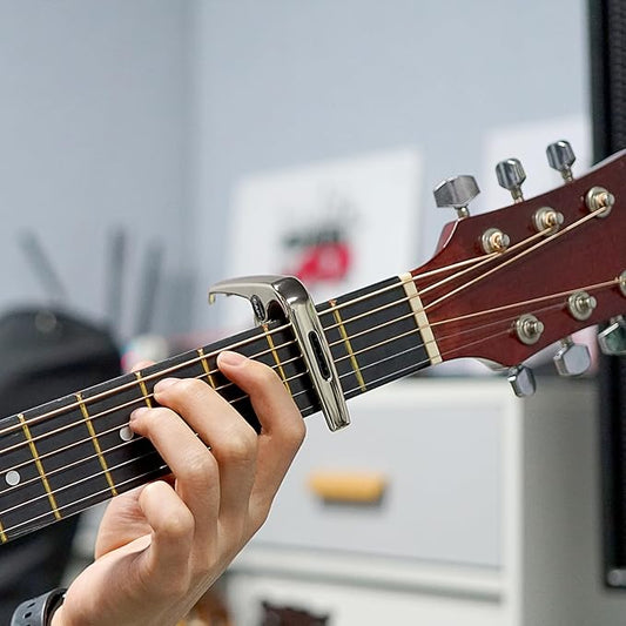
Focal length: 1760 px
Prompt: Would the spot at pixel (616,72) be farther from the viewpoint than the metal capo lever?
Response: Yep.

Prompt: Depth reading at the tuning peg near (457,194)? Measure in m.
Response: I'd estimate 0.809 meters.

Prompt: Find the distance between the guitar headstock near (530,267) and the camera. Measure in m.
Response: Depth: 0.823 meters.

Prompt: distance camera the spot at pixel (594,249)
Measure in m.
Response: Maybe 0.832 meters.

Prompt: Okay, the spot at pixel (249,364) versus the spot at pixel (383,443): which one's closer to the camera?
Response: Pretty sure it's the spot at pixel (249,364).

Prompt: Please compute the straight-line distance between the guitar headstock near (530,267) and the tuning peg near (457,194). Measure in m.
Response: Looks like 0.050 meters.

